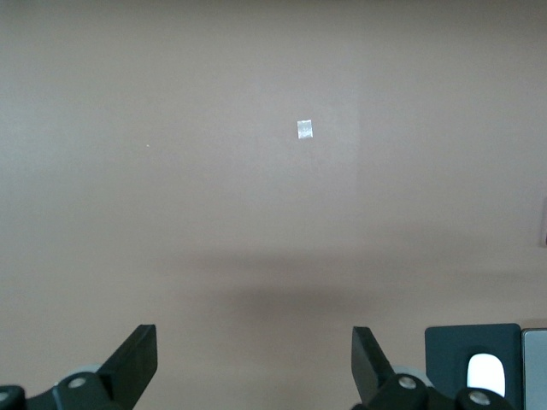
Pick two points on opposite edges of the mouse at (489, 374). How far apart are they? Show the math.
Real size: about 5.7 cm
Edges: (467, 374), (503, 374)
Size in pixels = 503 - 467 = 36 px
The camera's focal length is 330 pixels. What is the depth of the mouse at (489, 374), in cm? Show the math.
Depth = focal length * real size / size in pixels = 330 * 5.7 / 36 = 52.2 cm
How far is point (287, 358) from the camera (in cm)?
59.8
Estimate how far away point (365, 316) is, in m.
0.582
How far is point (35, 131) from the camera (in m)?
0.595
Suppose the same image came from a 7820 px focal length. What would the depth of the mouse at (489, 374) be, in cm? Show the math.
Depth = focal length * real size / size in pixels = 7820 * 5.7 / 36 = 1238.2 cm
